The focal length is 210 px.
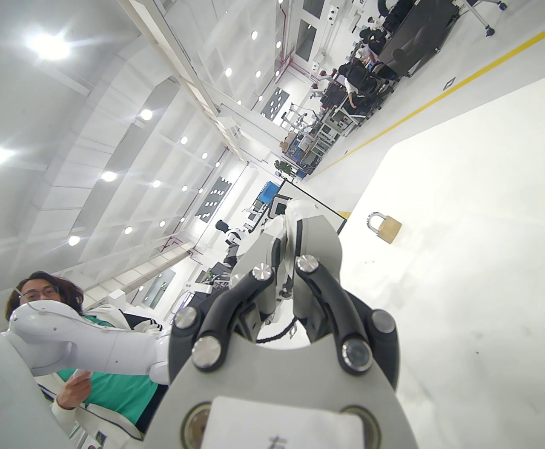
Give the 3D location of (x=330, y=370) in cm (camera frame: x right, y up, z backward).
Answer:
(1.8, -5.1, -6.5)

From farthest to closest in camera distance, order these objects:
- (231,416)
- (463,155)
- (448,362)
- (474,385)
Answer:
(463,155) > (448,362) > (474,385) > (231,416)

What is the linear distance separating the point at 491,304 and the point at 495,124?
28.6cm

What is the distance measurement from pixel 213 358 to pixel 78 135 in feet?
15.447

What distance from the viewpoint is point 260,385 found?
0.204 feet

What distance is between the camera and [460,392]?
0.168 metres

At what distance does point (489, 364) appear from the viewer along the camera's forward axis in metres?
0.160

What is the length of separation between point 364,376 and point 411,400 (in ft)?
0.797

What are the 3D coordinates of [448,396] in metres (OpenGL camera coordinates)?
(0.166, -0.175, -0.176)

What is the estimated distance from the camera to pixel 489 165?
273mm

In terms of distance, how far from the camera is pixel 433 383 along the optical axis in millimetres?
196

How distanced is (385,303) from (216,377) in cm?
34.3

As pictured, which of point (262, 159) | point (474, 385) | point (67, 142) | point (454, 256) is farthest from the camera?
point (262, 159)

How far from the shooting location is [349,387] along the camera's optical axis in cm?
6.0

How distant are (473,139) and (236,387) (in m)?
0.473

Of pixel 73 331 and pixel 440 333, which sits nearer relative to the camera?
pixel 440 333

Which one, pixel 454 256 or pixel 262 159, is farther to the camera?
pixel 262 159

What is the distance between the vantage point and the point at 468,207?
0.899 feet

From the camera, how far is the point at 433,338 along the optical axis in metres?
0.225

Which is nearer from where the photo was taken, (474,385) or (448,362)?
(474,385)

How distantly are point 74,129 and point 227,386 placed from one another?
477.2 cm

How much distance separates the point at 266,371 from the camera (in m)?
0.066

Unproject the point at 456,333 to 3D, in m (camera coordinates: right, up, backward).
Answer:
(0.192, -0.127, -0.203)
